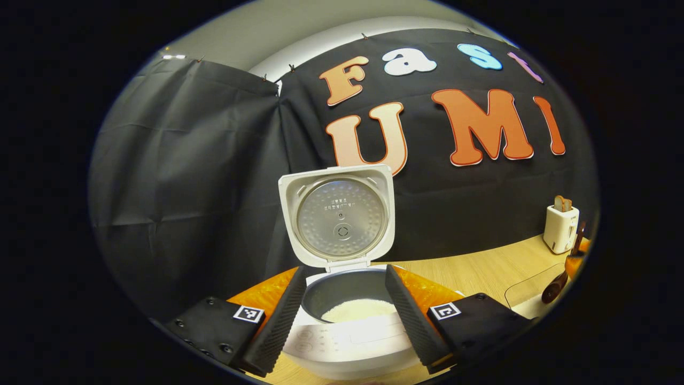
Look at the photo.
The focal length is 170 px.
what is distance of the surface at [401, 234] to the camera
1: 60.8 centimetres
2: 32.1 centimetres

1

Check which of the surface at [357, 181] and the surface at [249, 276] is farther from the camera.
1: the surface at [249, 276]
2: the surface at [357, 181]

1

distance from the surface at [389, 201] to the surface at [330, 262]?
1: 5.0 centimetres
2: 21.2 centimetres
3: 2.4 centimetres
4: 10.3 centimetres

2

